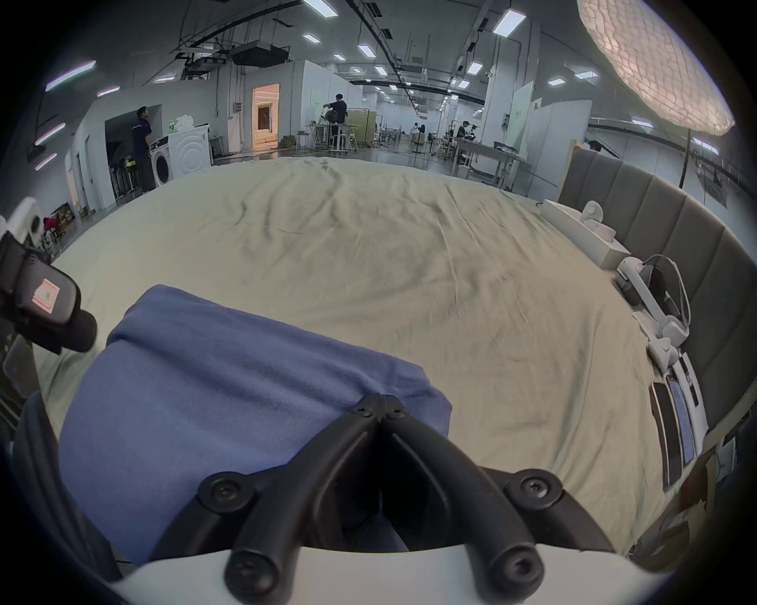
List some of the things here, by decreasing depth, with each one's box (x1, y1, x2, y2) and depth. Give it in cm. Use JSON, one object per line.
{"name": "metal table", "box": [380, 128, 401, 147], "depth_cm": 536.4}
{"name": "metal table", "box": [310, 122, 358, 152], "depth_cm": 499.0}
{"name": "metal table", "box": [453, 138, 525, 188], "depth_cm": 247.5}

